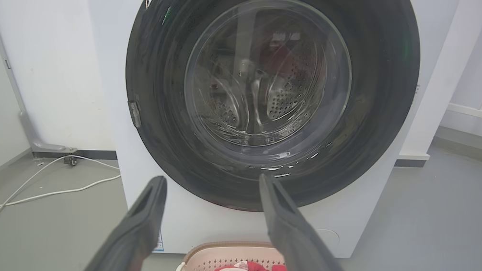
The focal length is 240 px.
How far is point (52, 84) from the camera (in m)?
0.996
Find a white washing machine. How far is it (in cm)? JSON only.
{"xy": [260, 86], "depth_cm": 47.1}
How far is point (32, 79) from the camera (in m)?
0.986
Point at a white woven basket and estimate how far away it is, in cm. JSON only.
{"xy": [213, 255], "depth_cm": 55.6}
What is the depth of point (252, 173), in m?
0.498
